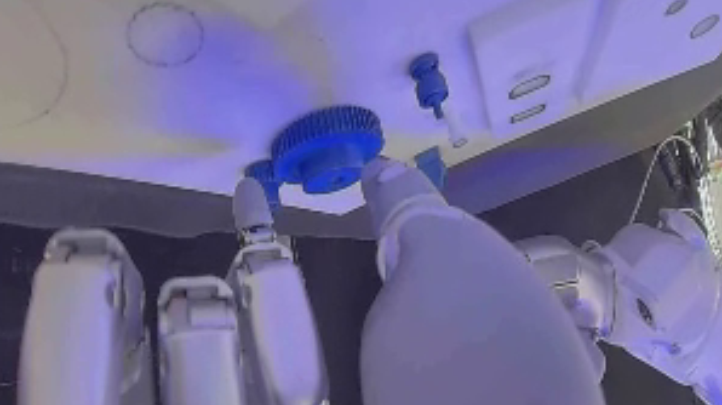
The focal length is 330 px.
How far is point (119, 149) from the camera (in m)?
0.122
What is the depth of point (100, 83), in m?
0.085
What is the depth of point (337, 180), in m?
0.172
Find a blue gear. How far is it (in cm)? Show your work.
Pixel: (328, 149)
Edge pixels: (274, 164), (382, 137)
Size in the image = √((382 − 274)² + (164 − 137)²) = 111 px
True size ≈ 5.4 cm
Depth = focal length × true size ÷ size in the image = 330 × 5.4 ÷ 111 = 16.1 cm
